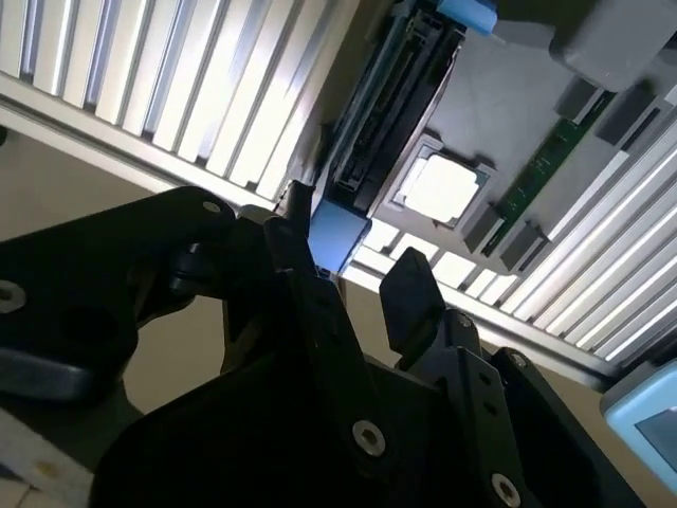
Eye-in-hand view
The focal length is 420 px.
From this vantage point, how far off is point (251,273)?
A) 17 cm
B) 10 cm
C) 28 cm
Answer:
B
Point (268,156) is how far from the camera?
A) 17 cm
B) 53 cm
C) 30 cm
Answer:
C
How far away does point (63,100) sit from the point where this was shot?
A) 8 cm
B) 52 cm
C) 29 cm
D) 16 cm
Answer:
C
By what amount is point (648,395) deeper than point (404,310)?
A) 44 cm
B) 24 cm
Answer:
B
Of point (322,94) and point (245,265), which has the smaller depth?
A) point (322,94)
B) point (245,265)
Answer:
B
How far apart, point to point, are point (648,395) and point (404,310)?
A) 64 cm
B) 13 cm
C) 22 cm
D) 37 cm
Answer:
D
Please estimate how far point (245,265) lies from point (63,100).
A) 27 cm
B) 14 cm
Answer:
A
